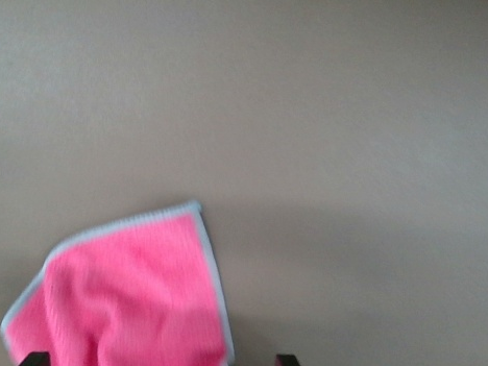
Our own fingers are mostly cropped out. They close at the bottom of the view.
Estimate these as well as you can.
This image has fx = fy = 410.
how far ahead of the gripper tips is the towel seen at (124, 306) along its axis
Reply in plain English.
The axial distance from the jaws to the towel seen at (124, 306) is 97 millimetres.

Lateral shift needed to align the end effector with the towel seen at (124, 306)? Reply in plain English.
Lining my fingers up with the towel seen at (124, 306) takes a sideways move of 33 millimetres to the left.

